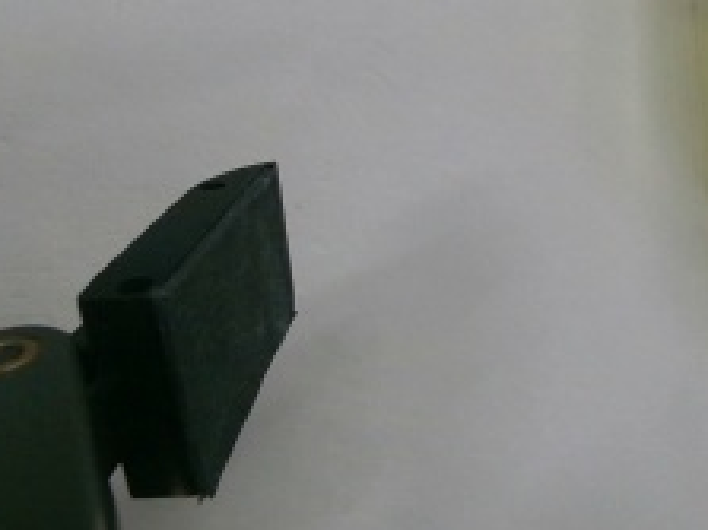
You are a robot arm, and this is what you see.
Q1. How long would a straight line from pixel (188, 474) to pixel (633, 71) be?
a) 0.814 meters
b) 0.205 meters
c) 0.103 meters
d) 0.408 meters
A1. b) 0.205 meters

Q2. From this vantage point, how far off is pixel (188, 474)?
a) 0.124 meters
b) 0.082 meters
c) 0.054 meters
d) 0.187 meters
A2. b) 0.082 meters

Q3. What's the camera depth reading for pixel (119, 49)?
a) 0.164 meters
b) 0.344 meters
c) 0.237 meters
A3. a) 0.164 meters

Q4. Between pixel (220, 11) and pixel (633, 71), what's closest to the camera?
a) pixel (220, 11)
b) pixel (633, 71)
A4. a) pixel (220, 11)

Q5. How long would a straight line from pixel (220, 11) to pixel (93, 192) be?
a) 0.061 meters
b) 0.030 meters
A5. a) 0.061 meters

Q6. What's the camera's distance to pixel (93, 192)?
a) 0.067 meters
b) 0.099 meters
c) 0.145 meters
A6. c) 0.145 meters

